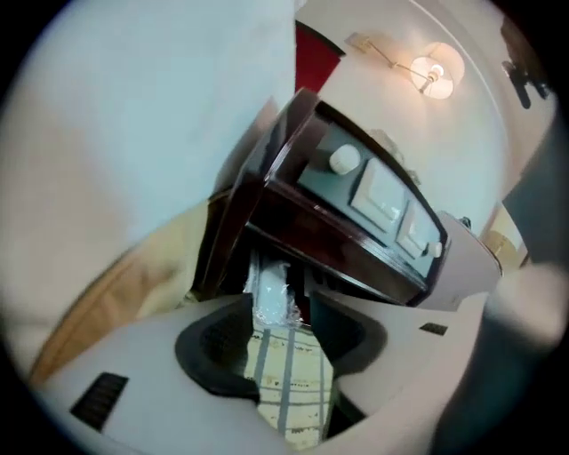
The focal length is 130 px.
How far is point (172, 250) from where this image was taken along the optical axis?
13.7 cm

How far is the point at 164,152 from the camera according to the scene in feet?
0.20

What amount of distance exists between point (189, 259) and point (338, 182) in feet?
0.84

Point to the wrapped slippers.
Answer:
[269, 292]

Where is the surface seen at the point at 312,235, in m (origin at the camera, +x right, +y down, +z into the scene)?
(0.042, 0.016, 0.180)

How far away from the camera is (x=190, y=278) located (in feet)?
0.78

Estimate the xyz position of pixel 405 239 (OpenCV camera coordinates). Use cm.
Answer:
(21.1, 2.6, 18.1)

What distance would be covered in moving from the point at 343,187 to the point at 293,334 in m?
0.46

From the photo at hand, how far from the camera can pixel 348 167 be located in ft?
0.49

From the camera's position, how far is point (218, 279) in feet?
0.77

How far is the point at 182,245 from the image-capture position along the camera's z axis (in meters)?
0.16

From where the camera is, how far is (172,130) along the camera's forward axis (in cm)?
5.7

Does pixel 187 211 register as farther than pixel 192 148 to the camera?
Yes

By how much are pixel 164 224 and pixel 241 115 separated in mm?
131

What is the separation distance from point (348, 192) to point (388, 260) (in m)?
0.14

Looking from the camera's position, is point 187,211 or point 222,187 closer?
point 187,211

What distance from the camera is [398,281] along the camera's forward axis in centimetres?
19.6
